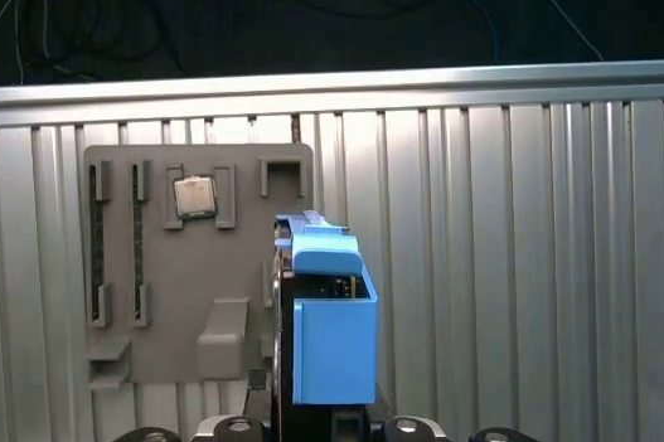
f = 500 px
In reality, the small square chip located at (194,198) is 34 mm wide.
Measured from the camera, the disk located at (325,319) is 112 mm away.
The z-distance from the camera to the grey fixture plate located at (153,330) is 455 mm.
